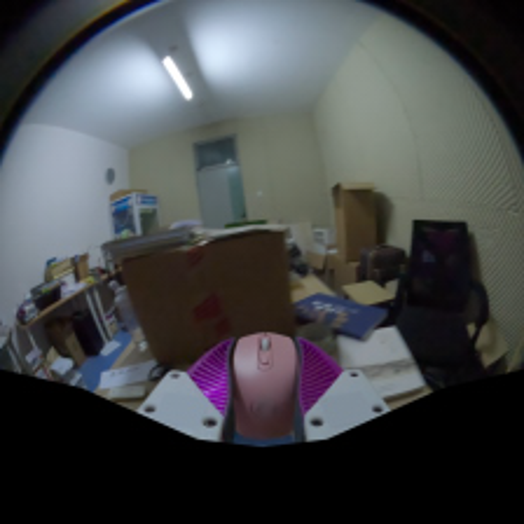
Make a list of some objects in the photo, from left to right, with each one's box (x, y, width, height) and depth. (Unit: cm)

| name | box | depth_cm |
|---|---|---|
| white paper sheet | [98, 360, 59, 28] | 43.2 |
| white paper sheet | [101, 342, 18, 14] | 162.8 |
| large cardboard box | [122, 232, 173, 135] | 45.3 |
| dark blue book | [295, 292, 91, 47] | 56.0 |
| tall cardboard box | [332, 182, 45, 80] | 184.5 |
| open white book | [337, 328, 89, 72] | 36.6 |
| white paper sheet | [337, 328, 75, 39] | 40.3 |
| black bag | [358, 246, 49, 39] | 152.4 |

